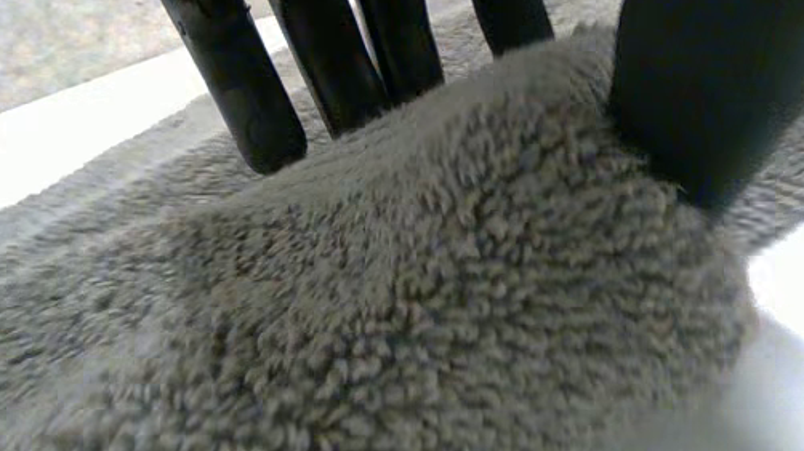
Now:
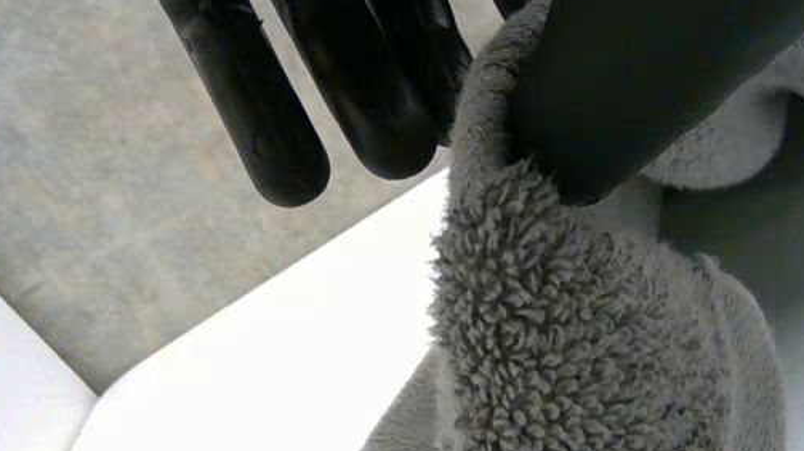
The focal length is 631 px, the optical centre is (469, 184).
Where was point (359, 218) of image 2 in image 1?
[113, 68]
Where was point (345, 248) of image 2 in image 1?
[73, 97]
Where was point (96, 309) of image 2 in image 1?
out of view
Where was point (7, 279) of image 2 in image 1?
out of view
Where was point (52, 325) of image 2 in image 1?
out of view
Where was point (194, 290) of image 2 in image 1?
out of view
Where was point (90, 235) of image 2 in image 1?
out of view
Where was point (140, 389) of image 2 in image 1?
out of view
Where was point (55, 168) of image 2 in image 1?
out of view
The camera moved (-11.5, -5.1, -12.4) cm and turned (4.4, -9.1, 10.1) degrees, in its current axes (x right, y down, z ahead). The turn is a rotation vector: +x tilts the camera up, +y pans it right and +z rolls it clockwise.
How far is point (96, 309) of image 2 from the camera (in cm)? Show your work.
Match in image 1: out of view, so can't triangulate
Depth ≈ 70.6 cm
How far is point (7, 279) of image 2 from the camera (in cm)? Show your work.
Match in image 1: out of view, so can't triangulate
Depth ≈ 67.3 cm
